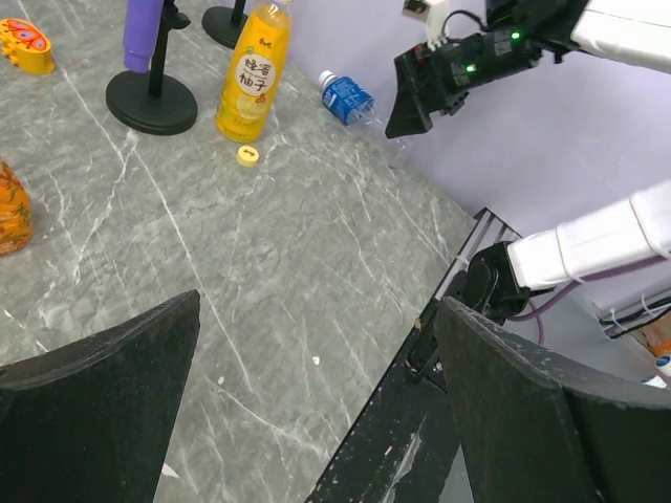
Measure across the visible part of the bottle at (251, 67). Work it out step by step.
Physical span ≈ 6.1 cm
Edge pixels: (232, 61), (280, 76)
Span in pixels = √((280 - 232)² + (76 - 61)²) = 50 px
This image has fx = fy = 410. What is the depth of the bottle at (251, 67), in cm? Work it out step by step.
Depth = focal length · physical span / span in pixels = 410 · 6.1 / 50 = 50.0 cm
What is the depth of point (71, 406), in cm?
7.7
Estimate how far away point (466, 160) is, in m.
0.735
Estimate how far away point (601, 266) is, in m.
0.380
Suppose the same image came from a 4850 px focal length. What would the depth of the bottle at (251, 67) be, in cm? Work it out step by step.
Depth = focal length · physical span / span in pixels = 4850 · 6.1 / 50 = 591.7 cm
